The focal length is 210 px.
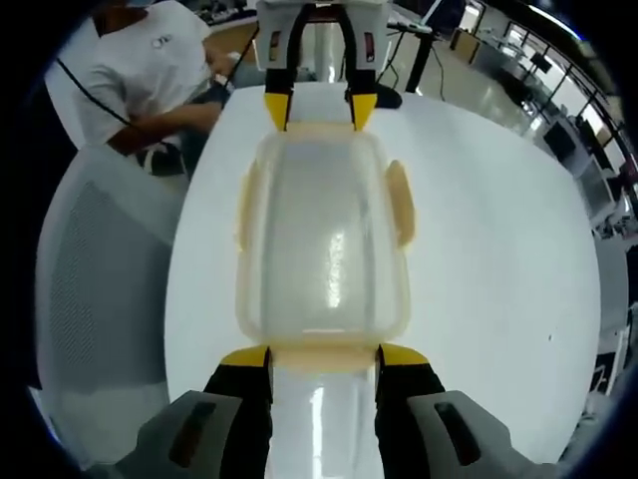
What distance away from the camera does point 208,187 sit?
0.240m

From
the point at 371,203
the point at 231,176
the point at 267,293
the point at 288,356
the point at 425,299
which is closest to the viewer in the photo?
the point at 288,356

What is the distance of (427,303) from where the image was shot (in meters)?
0.202

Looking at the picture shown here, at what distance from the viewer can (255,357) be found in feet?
0.287

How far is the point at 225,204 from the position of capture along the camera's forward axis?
0.762ft

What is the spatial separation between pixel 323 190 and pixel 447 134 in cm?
28.6

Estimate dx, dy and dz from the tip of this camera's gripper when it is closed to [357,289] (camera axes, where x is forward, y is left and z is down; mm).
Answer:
(26, -15, -23)

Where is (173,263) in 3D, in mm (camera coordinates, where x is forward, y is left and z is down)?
(208, 178, 21)

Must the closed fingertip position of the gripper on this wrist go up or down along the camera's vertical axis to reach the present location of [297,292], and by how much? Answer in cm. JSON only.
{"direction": "up", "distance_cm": 2.1}

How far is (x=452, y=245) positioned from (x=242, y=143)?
12.31 inches

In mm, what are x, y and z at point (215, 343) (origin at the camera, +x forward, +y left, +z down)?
(184, 112, 102)

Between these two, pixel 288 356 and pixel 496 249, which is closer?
pixel 288 356

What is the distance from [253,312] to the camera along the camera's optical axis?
0.501 ft

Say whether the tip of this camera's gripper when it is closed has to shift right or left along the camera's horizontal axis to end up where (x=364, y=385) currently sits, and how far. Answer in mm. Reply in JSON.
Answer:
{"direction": "right", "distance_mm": 30}

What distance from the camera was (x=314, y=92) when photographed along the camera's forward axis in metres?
0.307

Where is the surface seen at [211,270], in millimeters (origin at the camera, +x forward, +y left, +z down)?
(208, 121, 27)

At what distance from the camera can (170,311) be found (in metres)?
0.191

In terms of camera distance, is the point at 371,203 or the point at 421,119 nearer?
the point at 371,203

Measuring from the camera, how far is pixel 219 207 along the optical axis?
231 mm

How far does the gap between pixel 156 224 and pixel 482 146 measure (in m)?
0.556

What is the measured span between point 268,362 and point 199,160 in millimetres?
293

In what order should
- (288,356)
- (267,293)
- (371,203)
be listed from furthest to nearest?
(371,203), (267,293), (288,356)

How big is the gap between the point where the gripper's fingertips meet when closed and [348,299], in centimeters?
2.9

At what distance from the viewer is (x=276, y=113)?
0.519 ft

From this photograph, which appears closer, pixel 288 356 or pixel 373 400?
pixel 288 356

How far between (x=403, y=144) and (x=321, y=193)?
0.183 m

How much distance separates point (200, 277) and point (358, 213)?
179 mm
